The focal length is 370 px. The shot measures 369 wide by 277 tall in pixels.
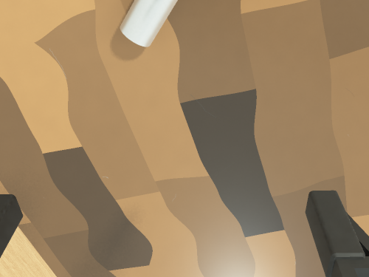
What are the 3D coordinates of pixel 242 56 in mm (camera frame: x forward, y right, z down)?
(168, 26, -37)

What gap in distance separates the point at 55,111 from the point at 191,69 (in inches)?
2.85

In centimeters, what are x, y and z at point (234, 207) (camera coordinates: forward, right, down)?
(21.7, 2.9, 4.0)

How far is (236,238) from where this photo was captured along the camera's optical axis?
9.07 inches

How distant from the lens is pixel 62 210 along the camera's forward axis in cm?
22.8

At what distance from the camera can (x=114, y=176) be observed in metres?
0.211

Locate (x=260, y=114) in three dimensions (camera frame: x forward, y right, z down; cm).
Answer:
(18.3, 3.8, -1.2)

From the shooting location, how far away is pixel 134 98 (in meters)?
0.184

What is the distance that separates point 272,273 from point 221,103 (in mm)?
132

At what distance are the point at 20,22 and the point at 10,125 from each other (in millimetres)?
56

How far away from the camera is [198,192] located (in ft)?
0.698

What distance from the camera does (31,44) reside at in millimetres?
173

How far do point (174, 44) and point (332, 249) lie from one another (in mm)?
121

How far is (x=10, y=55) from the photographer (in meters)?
0.177

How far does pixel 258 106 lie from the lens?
181mm

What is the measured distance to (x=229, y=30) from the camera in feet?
0.533
